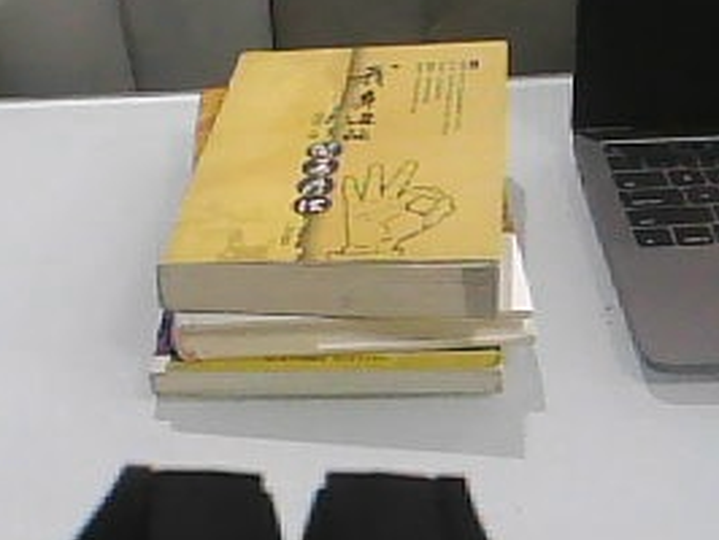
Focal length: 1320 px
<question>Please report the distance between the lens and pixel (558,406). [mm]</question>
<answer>Its depth is about 571 mm.</answer>
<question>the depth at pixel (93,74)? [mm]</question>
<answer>1024 mm.</answer>
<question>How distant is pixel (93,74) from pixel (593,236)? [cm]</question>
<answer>I'd say 49.4 cm.</answer>
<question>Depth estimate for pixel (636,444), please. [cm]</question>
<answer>Roughly 55.0 cm from the viewpoint.</answer>
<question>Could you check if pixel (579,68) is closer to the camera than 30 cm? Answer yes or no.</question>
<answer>no</answer>
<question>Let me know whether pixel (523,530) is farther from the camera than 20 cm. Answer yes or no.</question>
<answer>yes</answer>
